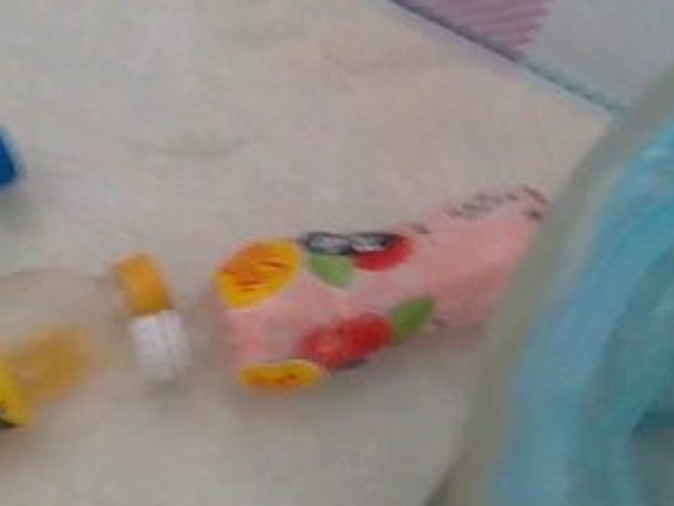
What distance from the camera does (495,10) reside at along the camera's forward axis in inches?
21.64

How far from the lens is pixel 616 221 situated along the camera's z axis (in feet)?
0.57

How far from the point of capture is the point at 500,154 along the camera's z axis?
0.52m

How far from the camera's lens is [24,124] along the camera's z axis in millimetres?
489

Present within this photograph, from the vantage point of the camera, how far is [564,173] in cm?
52.3

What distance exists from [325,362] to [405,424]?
0.215 feet

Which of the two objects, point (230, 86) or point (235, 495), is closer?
point (235, 495)

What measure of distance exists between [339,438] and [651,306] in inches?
11.16

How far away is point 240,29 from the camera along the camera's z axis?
1.754ft

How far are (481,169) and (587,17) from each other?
0.10m

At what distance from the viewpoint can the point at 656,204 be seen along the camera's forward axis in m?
0.18

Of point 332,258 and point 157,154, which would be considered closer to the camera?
point 332,258

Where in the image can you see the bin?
[663, 417]

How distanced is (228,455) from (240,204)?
0.13 metres

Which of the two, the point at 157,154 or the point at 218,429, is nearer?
the point at 218,429

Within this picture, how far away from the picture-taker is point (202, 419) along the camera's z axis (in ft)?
1.43

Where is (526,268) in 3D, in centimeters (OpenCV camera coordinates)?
(3.7, 0.3, 18.4)

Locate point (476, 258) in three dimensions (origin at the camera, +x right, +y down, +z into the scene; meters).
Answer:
(0.063, 0.003, 0.427)
